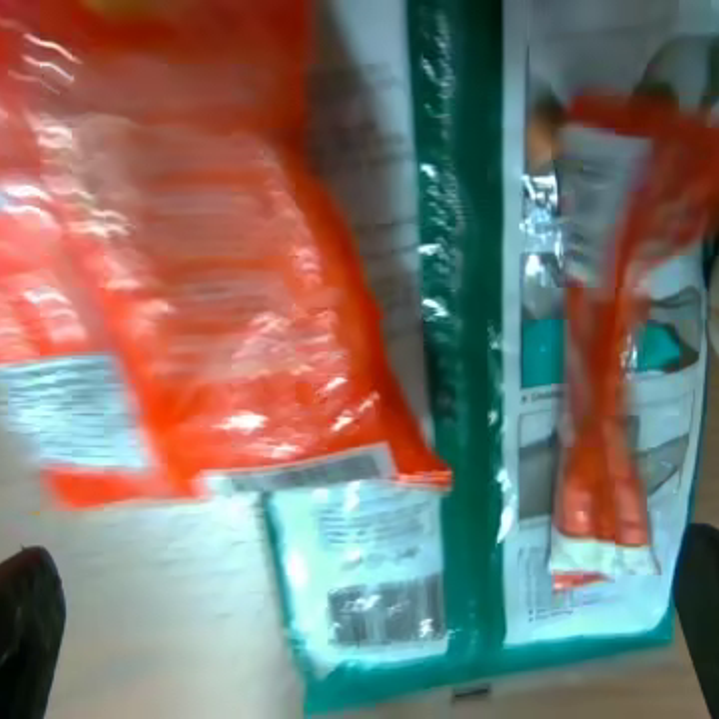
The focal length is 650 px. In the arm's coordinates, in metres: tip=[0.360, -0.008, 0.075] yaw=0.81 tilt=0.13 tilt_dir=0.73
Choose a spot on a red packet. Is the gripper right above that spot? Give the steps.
Red packet: pixel (162, 260)
Spot straight below the gripper: (325, 425)
Offset right in the picture ≈ -0.030 m
Offset up in the picture ≈ 0.036 m
Picture right, in the arm's axes = (cos(yaw), sin(yaw)) = (cos(0.81), sin(0.81)) = (0.689, 0.724)
Picture up, in the arm's axes = (-sin(yaw), cos(yaw)) = (-0.724, 0.689)
Move = offset right × picture right + offset up × picture up = -0.030 × (0.689, 0.724) + 0.036 × (-0.724, 0.689) = (-0.047, 0.003) m
Target = tip + move = (0.360, -0.008) + (-0.047, 0.003) = (0.313, -0.005) m
Length of the move = √((-0.047)² + 0.003²) = 0.047 m
Lined up (within 0.02 m)? 0.047 ≥ 0.02, so no
